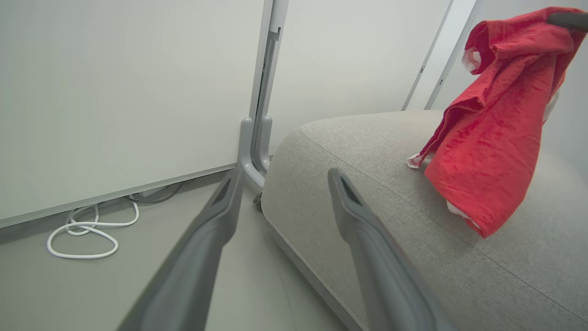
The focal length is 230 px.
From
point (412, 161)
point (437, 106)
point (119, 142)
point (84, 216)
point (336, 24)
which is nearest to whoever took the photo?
point (412, 161)

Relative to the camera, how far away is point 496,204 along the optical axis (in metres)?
0.229

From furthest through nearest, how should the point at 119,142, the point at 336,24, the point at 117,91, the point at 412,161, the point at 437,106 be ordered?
the point at 437,106 → the point at 336,24 → the point at 119,142 → the point at 117,91 → the point at 412,161

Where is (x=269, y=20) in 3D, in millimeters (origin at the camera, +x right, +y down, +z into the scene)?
(-65, -361, 578)

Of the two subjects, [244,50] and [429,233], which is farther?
[244,50]

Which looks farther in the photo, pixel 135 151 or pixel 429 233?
pixel 135 151

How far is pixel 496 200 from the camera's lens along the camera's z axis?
23.1cm

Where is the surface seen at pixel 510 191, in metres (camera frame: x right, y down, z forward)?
(0.227, 0.034, 0.228)

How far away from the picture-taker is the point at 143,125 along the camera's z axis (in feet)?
1.649

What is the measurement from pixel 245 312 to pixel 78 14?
24.14 inches

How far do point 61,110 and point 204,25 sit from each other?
321mm

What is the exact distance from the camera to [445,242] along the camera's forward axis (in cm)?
26.0

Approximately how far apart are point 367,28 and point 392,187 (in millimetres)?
740

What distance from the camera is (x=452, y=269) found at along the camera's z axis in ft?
0.818

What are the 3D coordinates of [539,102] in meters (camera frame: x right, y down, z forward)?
(0.262, -0.062, 0.227)

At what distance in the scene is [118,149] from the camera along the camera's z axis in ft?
1.615

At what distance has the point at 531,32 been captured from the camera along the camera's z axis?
0.232 meters

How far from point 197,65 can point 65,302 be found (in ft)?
1.759

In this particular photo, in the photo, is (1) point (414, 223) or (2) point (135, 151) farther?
(2) point (135, 151)

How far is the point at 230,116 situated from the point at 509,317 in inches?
25.87

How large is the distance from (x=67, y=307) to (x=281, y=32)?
75.9cm

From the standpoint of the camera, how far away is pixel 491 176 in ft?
0.776

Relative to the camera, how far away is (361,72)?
0.938 metres
